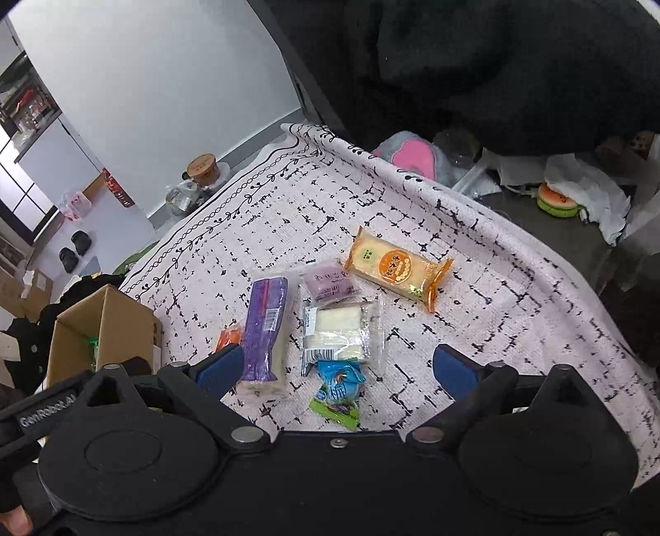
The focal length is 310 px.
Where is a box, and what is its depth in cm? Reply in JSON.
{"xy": [127, 328], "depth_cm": 28.1}
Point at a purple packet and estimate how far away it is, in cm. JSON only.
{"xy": [328, 283], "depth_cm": 28.1}
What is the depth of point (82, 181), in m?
1.72
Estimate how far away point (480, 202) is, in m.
0.34
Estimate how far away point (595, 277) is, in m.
0.27
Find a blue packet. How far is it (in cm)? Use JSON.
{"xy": [335, 403], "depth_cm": 23.6}
